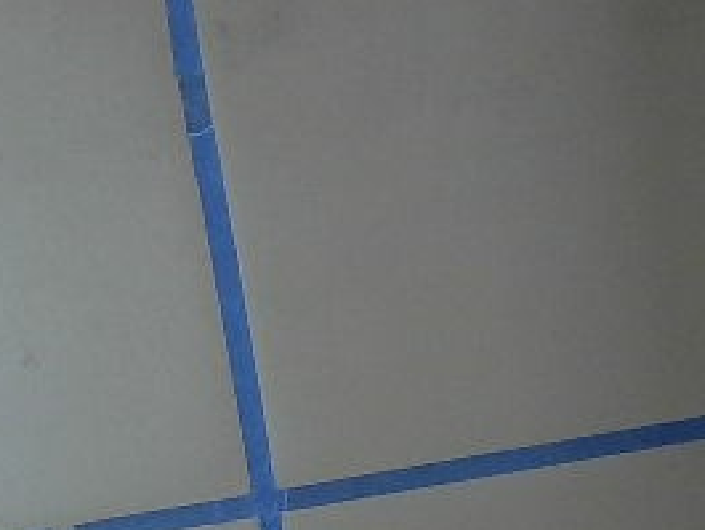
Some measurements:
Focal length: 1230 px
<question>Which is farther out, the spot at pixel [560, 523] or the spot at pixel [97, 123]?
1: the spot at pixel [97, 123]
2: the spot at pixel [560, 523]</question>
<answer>2</answer>
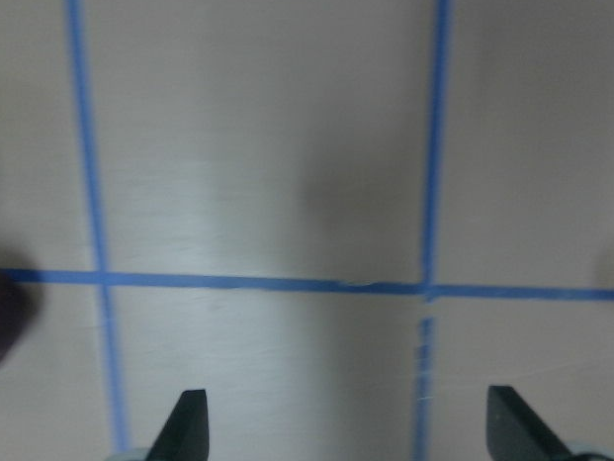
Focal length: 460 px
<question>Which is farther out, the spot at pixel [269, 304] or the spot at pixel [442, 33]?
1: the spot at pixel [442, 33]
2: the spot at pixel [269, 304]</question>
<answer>2</answer>
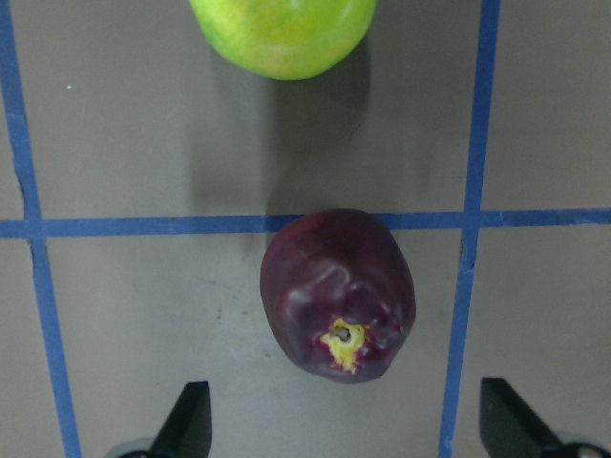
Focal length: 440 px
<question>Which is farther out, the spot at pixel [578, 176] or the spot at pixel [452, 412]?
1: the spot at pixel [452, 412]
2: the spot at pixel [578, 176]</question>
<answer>1</answer>
